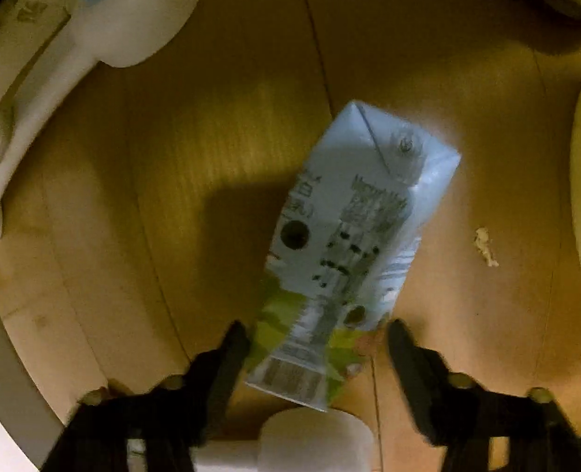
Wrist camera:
1. How far is the spot at [224, 129] from where the picture was taken?
Approximately 11.6 cm
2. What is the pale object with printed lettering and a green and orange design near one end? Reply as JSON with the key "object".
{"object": "drink carton"}
3. Find the depth of the spot at pixel [232, 335].
Approximately 10.5 cm
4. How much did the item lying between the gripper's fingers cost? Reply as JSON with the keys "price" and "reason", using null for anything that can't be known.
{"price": null, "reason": "The photo doesn't show what it cost."}
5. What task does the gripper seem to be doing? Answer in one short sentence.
It seems to be reaching down to pick up a carton from a wooden surface.
